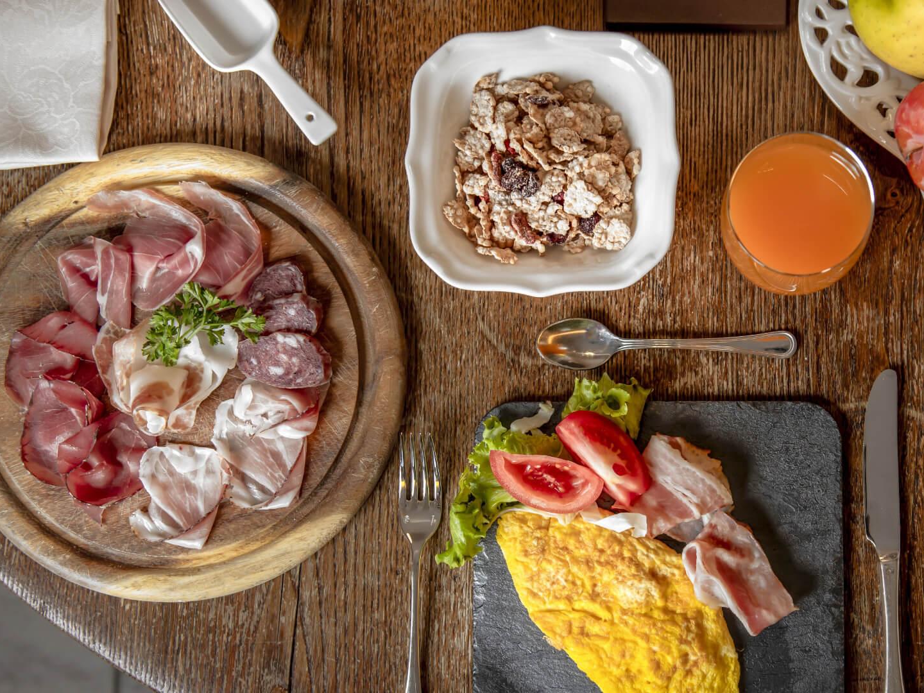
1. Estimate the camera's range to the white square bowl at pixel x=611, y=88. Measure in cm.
Looks like 46.3cm.
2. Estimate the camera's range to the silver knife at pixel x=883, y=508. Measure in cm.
Looks like 48.0cm.
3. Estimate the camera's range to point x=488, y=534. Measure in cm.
Looks like 48.5cm.
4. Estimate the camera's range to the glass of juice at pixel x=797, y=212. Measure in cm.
Looks like 45.4cm.
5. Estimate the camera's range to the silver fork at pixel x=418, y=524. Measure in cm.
Looks like 48.1cm.
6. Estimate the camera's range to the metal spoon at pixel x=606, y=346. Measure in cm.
Looks like 48.4cm.
